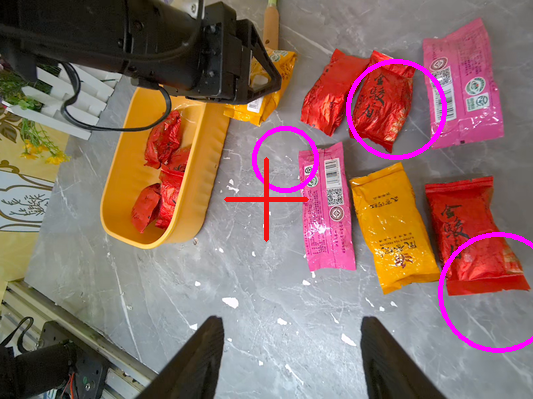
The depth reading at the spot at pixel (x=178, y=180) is 32.4 centimeters.
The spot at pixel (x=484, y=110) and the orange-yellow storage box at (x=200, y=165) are 31.6 centimeters apart.
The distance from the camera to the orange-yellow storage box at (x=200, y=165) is 31.8 centimeters.
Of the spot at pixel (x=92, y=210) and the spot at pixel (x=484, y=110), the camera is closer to the spot at pixel (x=484, y=110).
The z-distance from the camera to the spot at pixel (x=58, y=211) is 56.2 centimeters.
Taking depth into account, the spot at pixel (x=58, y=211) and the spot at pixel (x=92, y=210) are 13.2 centimeters apart.
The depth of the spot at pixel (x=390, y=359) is 6.6 centimeters.
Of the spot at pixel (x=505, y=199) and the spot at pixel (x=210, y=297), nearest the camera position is the spot at pixel (x=505, y=199).
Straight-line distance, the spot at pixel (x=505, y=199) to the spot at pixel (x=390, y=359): 23.4 centimeters.
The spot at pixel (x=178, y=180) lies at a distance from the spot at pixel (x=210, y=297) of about 15.9 centimeters.
